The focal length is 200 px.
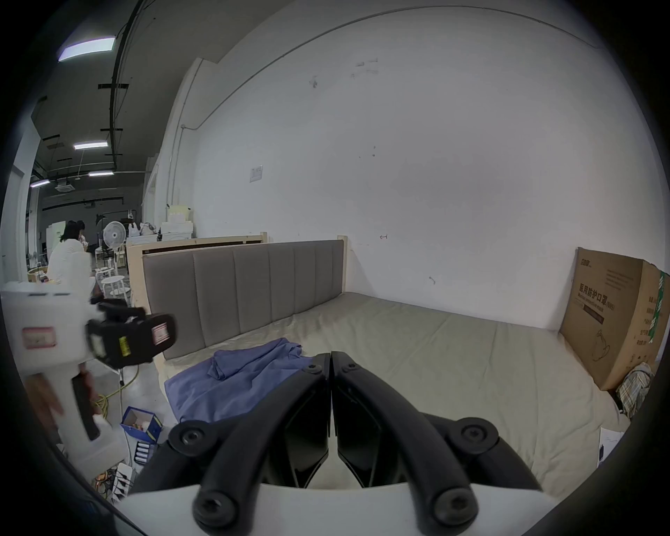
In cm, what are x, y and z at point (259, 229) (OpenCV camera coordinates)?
(-78.8, -41.3, 195.1)

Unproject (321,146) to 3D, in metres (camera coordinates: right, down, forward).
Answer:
(-0.110, -0.977, 1.394)

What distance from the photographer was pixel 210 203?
2752 millimetres

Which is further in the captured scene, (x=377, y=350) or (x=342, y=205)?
(x=342, y=205)

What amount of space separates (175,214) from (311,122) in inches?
124.61

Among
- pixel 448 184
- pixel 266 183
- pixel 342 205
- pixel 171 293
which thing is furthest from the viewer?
pixel 266 183

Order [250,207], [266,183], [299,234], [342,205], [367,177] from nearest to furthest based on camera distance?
[367,177] < [342,205] < [299,234] < [266,183] < [250,207]

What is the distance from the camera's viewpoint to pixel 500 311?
83.2 cm

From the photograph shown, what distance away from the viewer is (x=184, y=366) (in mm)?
472

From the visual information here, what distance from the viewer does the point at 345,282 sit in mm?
1341

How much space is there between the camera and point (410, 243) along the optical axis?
3.665 ft

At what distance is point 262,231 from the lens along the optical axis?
6.310ft

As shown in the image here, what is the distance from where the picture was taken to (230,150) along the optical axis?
2.26m

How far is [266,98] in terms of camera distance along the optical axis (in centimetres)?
175.5

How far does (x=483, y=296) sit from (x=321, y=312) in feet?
2.99

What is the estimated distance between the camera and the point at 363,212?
49.99 inches

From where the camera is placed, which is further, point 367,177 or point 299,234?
point 299,234

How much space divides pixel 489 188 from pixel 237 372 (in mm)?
1385

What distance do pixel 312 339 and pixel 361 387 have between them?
2.437 feet

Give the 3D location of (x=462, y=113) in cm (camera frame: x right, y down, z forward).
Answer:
(76.1, -92.0, 77.4)

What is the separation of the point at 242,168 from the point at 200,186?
5.668ft

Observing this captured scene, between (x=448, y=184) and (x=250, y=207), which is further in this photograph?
(x=250, y=207)

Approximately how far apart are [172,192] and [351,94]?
4.14 metres
